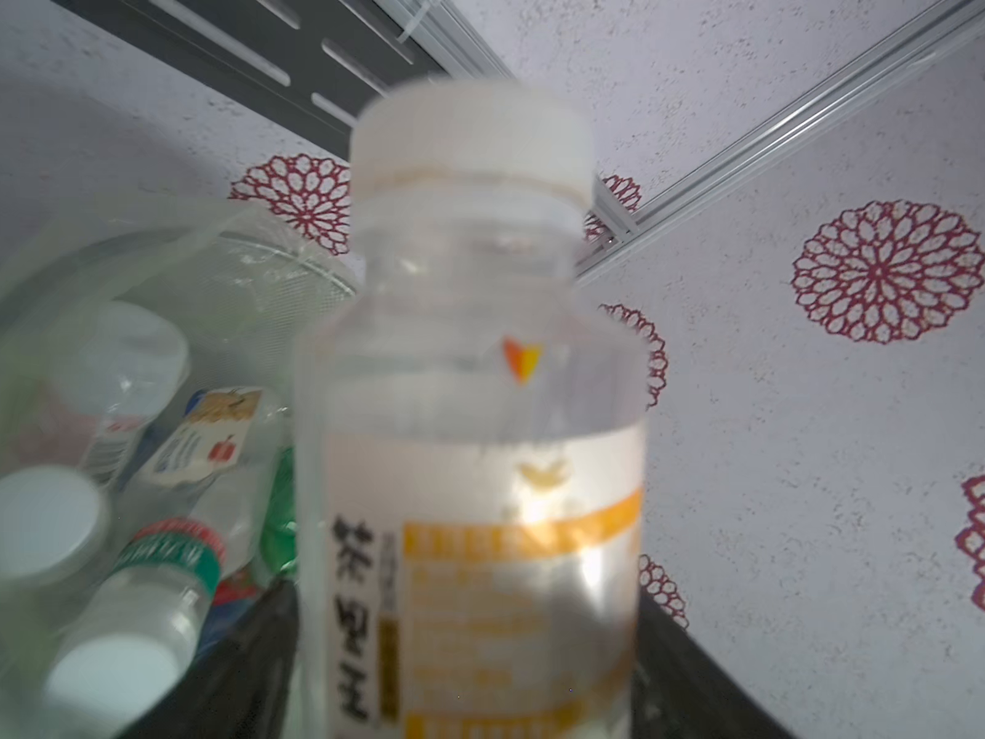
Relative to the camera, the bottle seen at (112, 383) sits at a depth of 206 millimeters.
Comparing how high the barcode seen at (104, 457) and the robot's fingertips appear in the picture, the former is higher.
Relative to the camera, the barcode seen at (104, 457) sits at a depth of 205 millimeters.
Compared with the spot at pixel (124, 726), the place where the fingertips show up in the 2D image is higher.
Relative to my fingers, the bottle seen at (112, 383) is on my left.
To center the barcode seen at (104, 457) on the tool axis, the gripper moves 172 millimeters to the left and 42 millimeters down.
